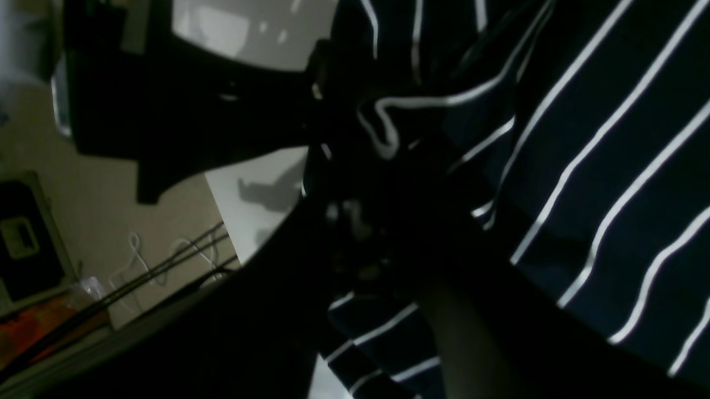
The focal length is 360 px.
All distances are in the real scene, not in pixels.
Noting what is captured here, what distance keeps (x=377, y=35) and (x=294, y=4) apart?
5.6 cm

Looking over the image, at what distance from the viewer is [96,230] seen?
1.64 metres

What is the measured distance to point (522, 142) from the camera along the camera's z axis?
0.529 feet

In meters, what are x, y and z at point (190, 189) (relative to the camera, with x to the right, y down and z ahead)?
(-0.583, -0.038, 1.325)

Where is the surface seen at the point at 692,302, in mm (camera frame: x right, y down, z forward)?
(154, 47, 152)

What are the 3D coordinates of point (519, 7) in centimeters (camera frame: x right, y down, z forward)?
(7.2, -8.4, 15.1)

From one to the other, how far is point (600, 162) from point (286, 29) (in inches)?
6.93

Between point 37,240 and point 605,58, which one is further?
point 37,240

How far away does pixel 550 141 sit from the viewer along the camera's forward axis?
0.511ft

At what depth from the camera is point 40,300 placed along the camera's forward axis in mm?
1777

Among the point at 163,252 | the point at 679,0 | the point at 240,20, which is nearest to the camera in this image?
the point at 679,0

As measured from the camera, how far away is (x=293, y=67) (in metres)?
0.21

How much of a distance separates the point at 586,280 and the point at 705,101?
9.0 centimetres

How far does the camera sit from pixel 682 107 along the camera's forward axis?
13.6 centimetres

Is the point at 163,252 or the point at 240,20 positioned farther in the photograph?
the point at 163,252

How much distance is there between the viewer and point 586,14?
0.466 ft

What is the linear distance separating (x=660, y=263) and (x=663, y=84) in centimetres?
7.8

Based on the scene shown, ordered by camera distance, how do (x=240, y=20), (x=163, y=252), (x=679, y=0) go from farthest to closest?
(x=163, y=252), (x=240, y=20), (x=679, y=0)

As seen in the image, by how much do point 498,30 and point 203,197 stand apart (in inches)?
50.99

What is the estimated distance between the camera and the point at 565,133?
0.15m

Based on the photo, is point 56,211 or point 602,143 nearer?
point 602,143

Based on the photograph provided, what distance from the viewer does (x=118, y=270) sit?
5.374 ft

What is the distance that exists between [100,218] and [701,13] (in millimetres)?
1916
